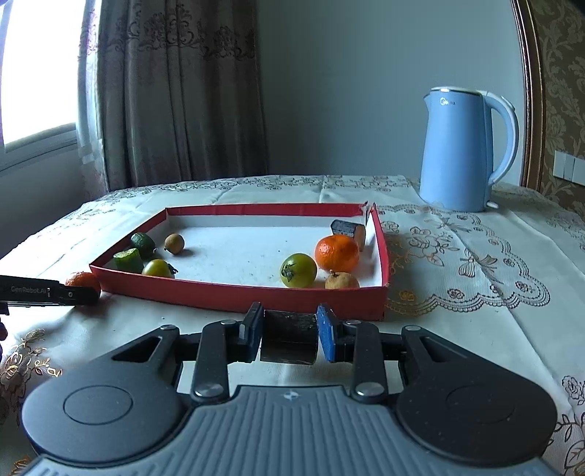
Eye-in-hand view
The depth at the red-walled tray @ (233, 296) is 21.6 centimetres.
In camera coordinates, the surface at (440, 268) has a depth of 27.0 centimetres.
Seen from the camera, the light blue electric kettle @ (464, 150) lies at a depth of 39.0 centimetres.
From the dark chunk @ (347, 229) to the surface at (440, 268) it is 11.5 centimetres.
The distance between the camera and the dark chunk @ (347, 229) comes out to 29.4 centimetres.
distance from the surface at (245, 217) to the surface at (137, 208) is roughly 32.2 centimetres
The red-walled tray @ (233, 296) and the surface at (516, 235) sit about 42.1 centimetres from each other.
